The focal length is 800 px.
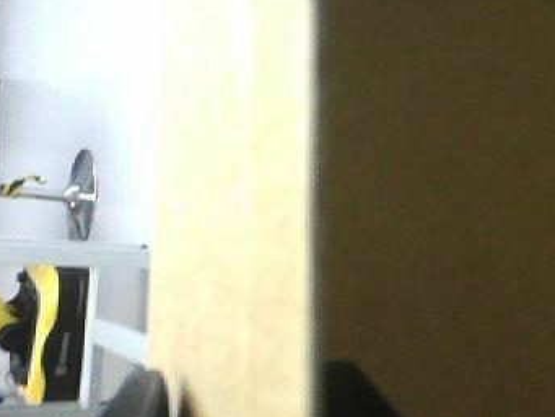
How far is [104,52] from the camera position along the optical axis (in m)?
3.56

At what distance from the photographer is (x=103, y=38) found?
360.1cm

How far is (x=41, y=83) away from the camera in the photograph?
429.9 centimetres

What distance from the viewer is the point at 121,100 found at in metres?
3.32

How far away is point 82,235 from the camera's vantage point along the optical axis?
3.52 meters
